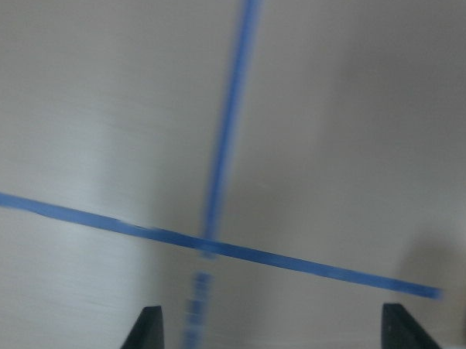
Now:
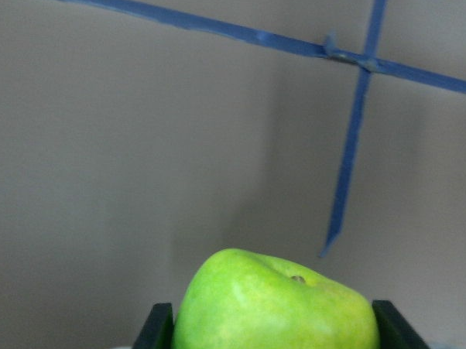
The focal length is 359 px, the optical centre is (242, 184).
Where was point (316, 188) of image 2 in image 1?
out of view
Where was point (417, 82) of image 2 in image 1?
out of view
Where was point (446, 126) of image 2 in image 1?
out of view
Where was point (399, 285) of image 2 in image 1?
out of view
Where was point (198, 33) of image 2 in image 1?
out of view
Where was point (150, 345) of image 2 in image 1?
on the gripper
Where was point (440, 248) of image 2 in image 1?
out of view
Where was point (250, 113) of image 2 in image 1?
out of view
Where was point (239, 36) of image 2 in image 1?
out of view
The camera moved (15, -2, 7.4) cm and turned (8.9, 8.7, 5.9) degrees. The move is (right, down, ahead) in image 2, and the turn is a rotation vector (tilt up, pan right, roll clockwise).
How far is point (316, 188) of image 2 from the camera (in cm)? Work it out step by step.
In image 1: out of view, so can't triangulate
Estimated depth ≈ 24.5 cm
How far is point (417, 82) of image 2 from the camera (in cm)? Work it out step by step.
In image 1: out of view, so can't triangulate
Estimated depth ≈ 26.1 cm
